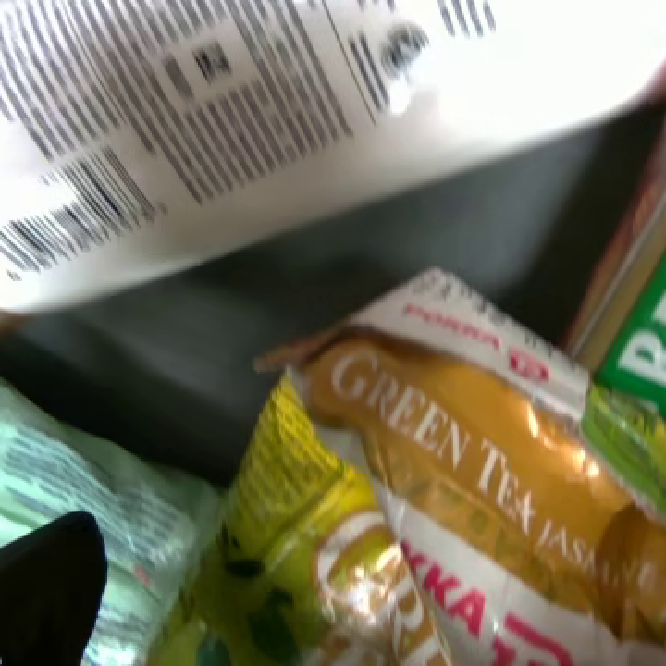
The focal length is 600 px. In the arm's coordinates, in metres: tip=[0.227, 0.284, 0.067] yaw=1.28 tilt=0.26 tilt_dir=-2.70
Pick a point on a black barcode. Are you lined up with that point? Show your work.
Black barcode: at (43, 239)
Going straight down, the gripper lands at: (404, 547)
Offset right in the image ≈ -0.062 m
Offset up in the image ≈ 0.046 m
Image right, in the arm's axes = (cos(yaw), sin(yaw)) = (cos(1.28), sin(1.28)) = (0.287, 0.958)
Image up, in the arm's axes = (-sin(yaw), cos(yaw)) = (-0.958, 0.287)
Move = offset right × image right + offset up × image up = -0.062 × (0.287, 0.958) + 0.046 × (-0.958, 0.287) = (-0.062, -0.046) m
New position = tip + move = (0.227, 0.284) + (-0.062, -0.046) = (0.165, 0.238) m
Length of the move = √((-0.062)² + (-0.046)²) = 0.077 m
Lined up (within 0.02 m)? 0.077 ≥ 0.02, so no
